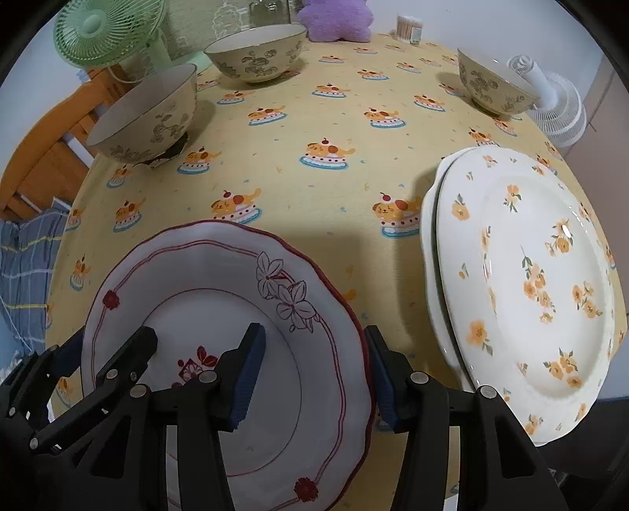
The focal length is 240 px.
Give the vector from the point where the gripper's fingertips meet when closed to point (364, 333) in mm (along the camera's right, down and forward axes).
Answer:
(22, -8, -24)

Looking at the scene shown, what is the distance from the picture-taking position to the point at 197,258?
12.3cm

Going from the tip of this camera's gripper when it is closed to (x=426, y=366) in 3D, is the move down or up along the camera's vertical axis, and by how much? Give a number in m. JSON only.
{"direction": "down", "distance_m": 0.018}

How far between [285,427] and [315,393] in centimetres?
2.9

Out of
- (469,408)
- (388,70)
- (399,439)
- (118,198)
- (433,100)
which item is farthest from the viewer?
(388,70)

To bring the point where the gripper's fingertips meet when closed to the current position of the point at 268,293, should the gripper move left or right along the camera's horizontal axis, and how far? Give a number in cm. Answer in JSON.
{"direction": "left", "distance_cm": 2.3}

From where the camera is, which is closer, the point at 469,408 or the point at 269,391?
the point at 469,408

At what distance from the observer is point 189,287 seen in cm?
13.0

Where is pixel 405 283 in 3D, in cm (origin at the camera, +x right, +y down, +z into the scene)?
(5.5, 0.8, 13.7)

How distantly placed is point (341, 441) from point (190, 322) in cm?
10.4

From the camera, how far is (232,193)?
16.9cm

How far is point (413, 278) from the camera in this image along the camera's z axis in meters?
0.138

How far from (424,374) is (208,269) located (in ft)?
0.380

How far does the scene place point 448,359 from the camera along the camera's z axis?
3.40 inches

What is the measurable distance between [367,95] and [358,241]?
0.616 feet

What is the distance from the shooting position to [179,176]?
0.596ft

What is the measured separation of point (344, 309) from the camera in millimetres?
101

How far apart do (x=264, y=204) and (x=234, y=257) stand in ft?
0.194

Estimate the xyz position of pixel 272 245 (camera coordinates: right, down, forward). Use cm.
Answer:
(-1.9, -1.1, 11.3)

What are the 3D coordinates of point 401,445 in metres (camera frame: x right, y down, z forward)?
(0.049, 0.097, 0.102)

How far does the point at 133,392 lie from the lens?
0.193 feet

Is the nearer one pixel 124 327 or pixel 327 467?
pixel 327 467

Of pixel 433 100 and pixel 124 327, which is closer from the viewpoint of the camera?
pixel 124 327

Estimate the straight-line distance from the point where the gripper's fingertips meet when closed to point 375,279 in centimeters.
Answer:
4.8

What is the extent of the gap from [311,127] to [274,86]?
0.370 ft

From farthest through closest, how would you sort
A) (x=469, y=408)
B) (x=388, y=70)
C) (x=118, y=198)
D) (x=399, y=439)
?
(x=388, y=70) → (x=118, y=198) → (x=399, y=439) → (x=469, y=408)

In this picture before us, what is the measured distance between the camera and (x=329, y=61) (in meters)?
0.255
